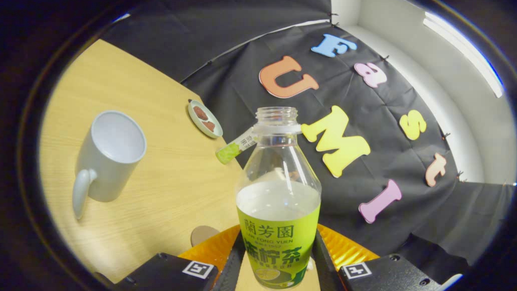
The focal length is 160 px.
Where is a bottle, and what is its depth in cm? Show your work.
Pixel: (279, 185)
Opposite edges: (236, 198), (320, 198)
Apparent span = 320 - 236 = 84 px
Actual span ≈ 5.5 cm
Depth = focal length · actual span / apparent span = 160 · 5.5 / 84 = 10.5 cm
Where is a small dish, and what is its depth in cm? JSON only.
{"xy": [214, 134], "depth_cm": 63.4}
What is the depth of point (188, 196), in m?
0.313
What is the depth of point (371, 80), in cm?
77.0
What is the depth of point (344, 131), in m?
0.778
